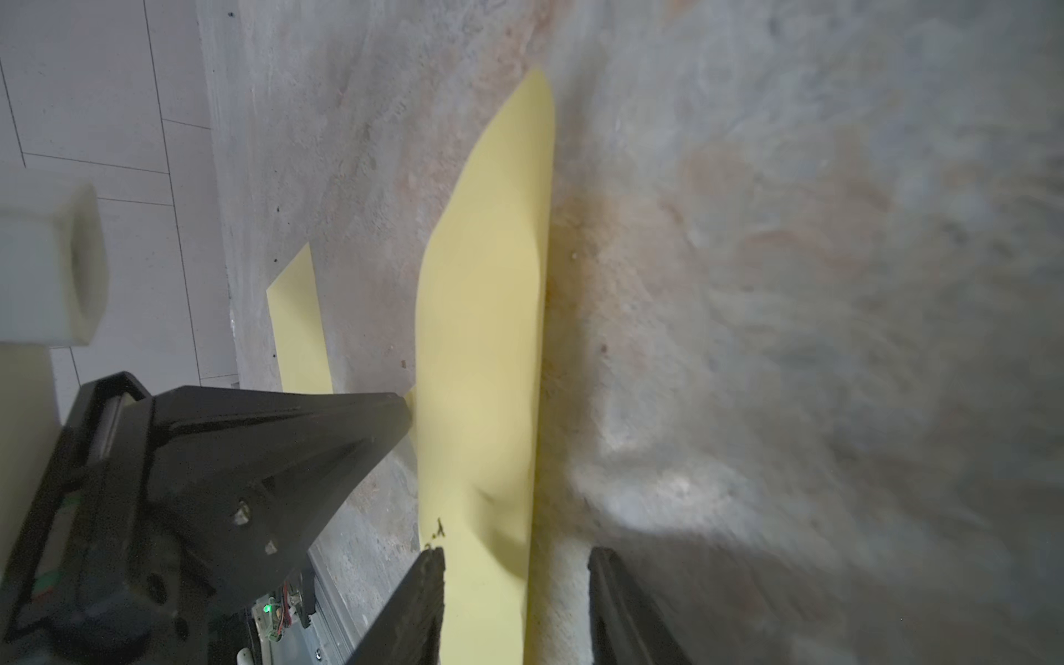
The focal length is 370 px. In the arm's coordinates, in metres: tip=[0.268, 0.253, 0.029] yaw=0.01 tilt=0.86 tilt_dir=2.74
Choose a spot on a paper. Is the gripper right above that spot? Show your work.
Paper: pixel (293, 289)
Where the gripper would land: (564, 534)
Error right in the picture ≈ -0.262 m
Error up in the picture ≈ 0.064 m
Picture right, in the arm's axes = (cos(yaw), sin(yaw)) = (cos(0.01), sin(0.01)) = (1.000, 0.010)
Picture up, in the arm's axes = (-sin(yaw), cos(yaw)) = (-0.010, 1.000)
Move = error right × picture right + error up × picture up = -0.262 × (1.000, 0.010) + 0.064 × (-0.010, 1.000) = (-0.263, 0.061) m
Target = tip + move = (0.268, 0.253) + (-0.263, 0.061) = (0.005, 0.314) m
Distance to move = √((-0.263)² + 0.061²) = 0.270 m
Lined up (within 0.02 m)? 0.270 ≥ 0.02, so no
